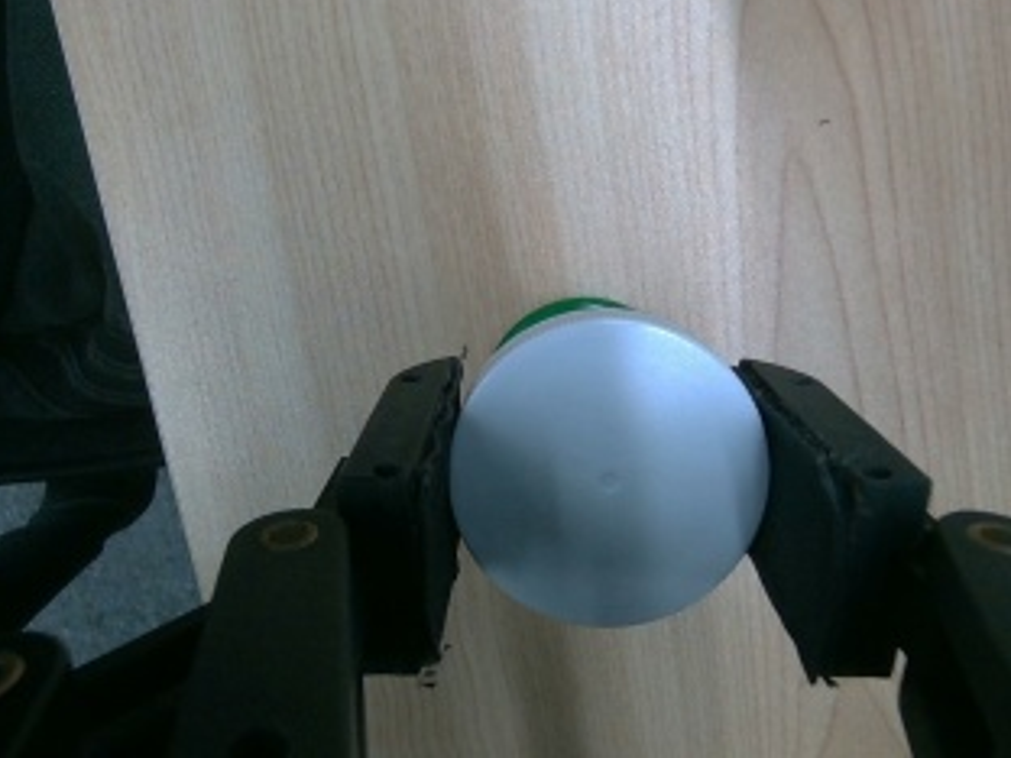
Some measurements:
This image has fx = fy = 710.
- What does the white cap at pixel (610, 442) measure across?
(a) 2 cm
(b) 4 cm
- b
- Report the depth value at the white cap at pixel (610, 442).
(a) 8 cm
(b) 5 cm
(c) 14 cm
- a
